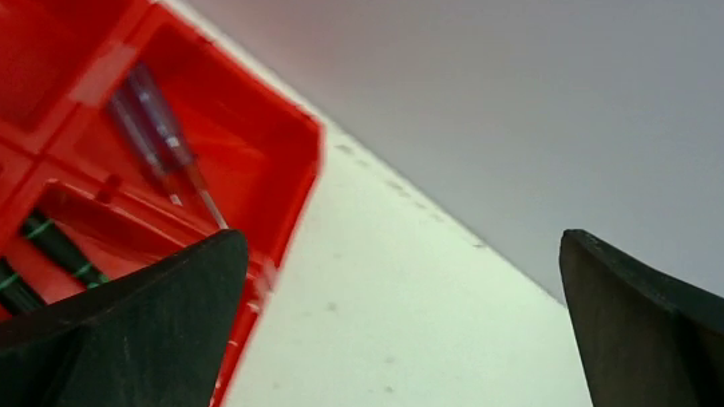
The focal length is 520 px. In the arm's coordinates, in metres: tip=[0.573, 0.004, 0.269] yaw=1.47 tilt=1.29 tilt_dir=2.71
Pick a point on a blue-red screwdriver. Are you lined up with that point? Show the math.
Blue-red screwdriver: pixel (155, 135)
Where the gripper would land if lowered straight down: (95, 284)
Offset right in the image ≈ 0.019 m
Offset up in the image ≈ 0.100 m
Image right, in the arm's axes = (cos(yaw), sin(yaw)) = (cos(1.47), sin(1.47)) = (0.101, 0.995)
Image up, in the arm's axes = (-sin(yaw), cos(yaw)) = (-0.995, 0.101)
Move = offset right × image right + offset up × image up = 0.019 × (0.101, 0.995) + 0.100 × (-0.995, 0.101) = (-0.098, 0.029) m
Target = tip + move = (0.573, 0.004) + (-0.098, 0.029) = (0.475, 0.033) m
Length of the move = √((-0.098)² + 0.029²) = 0.102 m
Lined up (within 0.02 m)? 0.102 ≥ 0.02, so no
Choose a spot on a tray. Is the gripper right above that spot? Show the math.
Tray: pixel (279, 141)
Where the gripper would land if lowered straight down: (95, 284)
Offset right in the image ≈ 0.103 m
Offset up in the image ≈ 0.113 m
Image right, in the arm's axes = (cos(yaw), sin(yaw)) = (cos(1.47), sin(1.47)) = (0.101, 0.995)
Image up, in the arm's axes = (-sin(yaw), cos(yaw)) = (-0.995, 0.101)
Move = offset right × image right + offset up × image up = 0.103 × (0.101, 0.995) + 0.113 × (-0.995, 0.101) = (-0.102, 0.114) m
Target = tip + move = (0.573, 0.004) + (-0.102, 0.114) = (0.471, 0.118) m
Length of the move = √((-0.102)² + 0.114²) = 0.153 m
Lined up (within 0.02 m)? 0.153 ≥ 0.02, so no
